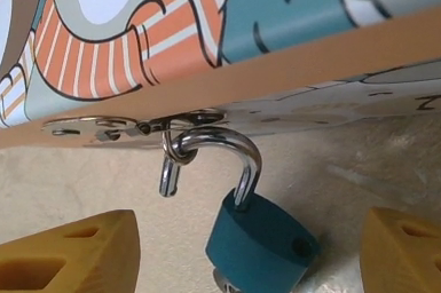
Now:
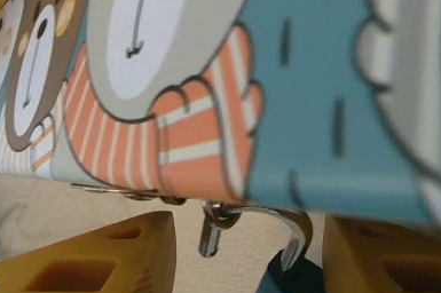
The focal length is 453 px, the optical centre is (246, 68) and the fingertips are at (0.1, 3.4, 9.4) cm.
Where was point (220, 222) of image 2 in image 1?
[180, 159]
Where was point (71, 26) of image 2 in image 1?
out of view
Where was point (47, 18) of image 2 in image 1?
out of view
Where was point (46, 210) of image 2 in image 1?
out of view
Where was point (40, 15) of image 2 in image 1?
out of view
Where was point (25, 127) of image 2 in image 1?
out of view
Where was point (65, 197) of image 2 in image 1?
[5, 197]
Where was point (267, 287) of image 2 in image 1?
[222, 222]
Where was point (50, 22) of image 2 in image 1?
out of view
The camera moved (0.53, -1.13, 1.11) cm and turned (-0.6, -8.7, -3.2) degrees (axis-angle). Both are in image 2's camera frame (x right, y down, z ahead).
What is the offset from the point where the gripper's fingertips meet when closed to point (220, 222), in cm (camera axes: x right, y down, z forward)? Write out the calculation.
In image 1: (180, 159)
Lens distortion: small
With the camera's turn undone = (180, 159) rotated by (0.6, 8.7, 3.2) degrees = (245, 151)
Disparity in y = 151 - 222 = -71 px
Pixels from centre = 151 - 68 = 83 px
Depth = (focal length * move down - pixels from centre * move ahead) / disparity = (453 * (-1.13) - 83 * 1.11) / (-71) = (-511.89 - 92.13) / (-71) = -604.02 / (-71) = 8.5 cm
Right of the camera = (x - centre x) * depth / focal length = (220 - 246) * 8.5 / 453 = -0.5 cm
Down from the camera = (y - centre y) * depth / focal length = (222 - 68) * 8.5 / 453 = 2.9 cm
Offset = (right, down, depth) - fingertips = (-0.5, 2.9, 8.5) - (0.1, 3.4, 9.4) = (-0.6, -0.5, -0.9) cm
Between the fingers? yes
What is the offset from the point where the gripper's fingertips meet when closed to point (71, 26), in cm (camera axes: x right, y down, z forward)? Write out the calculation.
In image 1: out of view, so can't triangulate
Estimated depth: about 7.4 cm
Right of the camera = (x - centre x) * depth / focal length = (71 - 246) * 7.4 / 453 = -2.9 cm
Down from the camera = (y - centre y) * depth / focal length = (26 - 68) * 7.4 / 453 = -0.7 cm
Offset = (right, down, depth) - fingertips = (-2.9, -0.7, 7.4) - (0.1, 3.4, 9.4) = (-3.0, -4.1, -2.0) cm
Between the fingers? no
